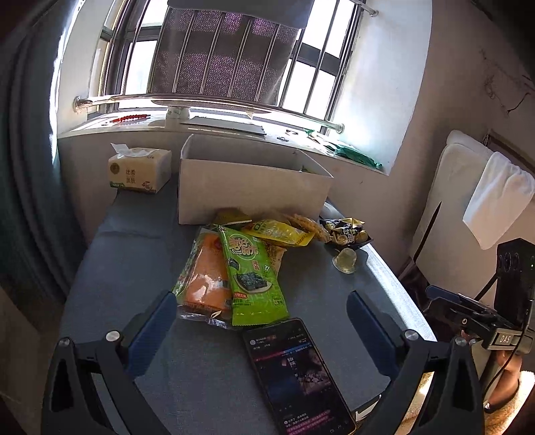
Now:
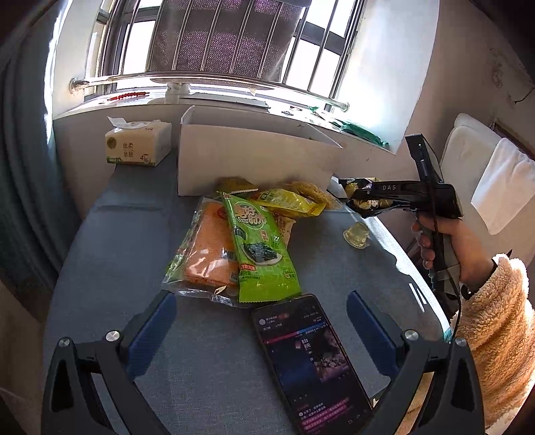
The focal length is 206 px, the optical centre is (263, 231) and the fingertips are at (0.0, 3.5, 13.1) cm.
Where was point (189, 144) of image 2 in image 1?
[188, 177]
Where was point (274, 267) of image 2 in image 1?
[263, 294]
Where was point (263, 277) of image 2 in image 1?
[254, 304]
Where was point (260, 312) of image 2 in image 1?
[251, 333]
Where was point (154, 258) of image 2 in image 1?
[156, 284]
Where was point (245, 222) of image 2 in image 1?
[239, 254]
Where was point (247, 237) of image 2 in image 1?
[240, 267]
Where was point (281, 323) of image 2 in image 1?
[269, 344]
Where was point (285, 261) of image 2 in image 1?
[274, 288]
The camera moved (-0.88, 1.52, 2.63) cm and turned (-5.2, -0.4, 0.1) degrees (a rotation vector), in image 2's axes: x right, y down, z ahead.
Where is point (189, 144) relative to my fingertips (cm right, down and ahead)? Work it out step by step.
Match in image 1: (188, 177)
Lens distortion: too large to triangulate
Depth by eye ~ 26.2 cm
Right of the camera ~ -10.5 cm
Down from the camera ~ -12.5 cm
Offset = (right, down, depth) - fingertips = (-10.5, -12.5, 26.2) - (0.0, 3.5, 13.1) = (-10.5, -16.0, 13.1) cm
Would the fingertips close on that exact spot? no
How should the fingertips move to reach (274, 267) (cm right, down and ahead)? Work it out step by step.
Match in image 1: (263, 294)
Lens distortion: small
With the camera's turn undone = (263, 294) rotated by (5.2, 0.4, -0.1) degrees = (265, 274)
Parallax in x = 265 - 274 = -9 px, too small to triangulate
Depth by eye ~ 21.0 cm
Right of the camera = (x - centre x) * depth / focal length = (274 - 263) * 21.0 / 206 = 1.1 cm
Down from the camera = (y - centre y) * depth / focal length = (267 - 231) * 21.0 / 206 = 3.7 cm
Offset = (right, down, depth) - fingertips = (1.1, 3.7, 21.0) - (0.0, 3.5, 13.1) = (1.1, 0.2, 7.9) cm
Would the fingertips close on that exact spot? no
